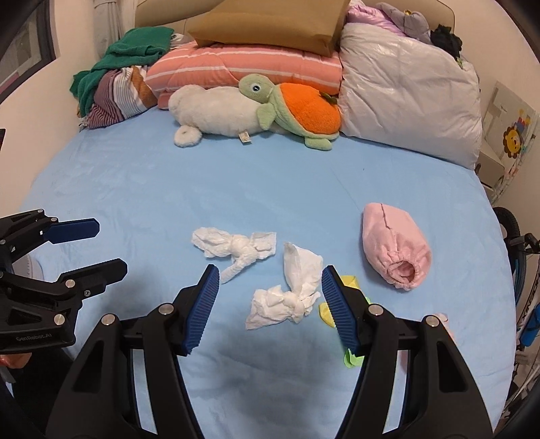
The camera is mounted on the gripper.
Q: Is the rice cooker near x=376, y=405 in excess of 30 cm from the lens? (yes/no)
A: I'd need a view that shows the rice cooker, and this one doesn't.
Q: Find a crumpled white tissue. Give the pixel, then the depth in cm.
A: x=236, y=249, 25.4 cm
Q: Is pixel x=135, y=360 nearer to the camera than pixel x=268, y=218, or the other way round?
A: Pixel x=135, y=360 is nearer the lens.
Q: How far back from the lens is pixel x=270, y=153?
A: Its depth is about 41.0 cm.
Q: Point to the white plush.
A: x=215, y=115
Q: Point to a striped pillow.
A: x=243, y=69
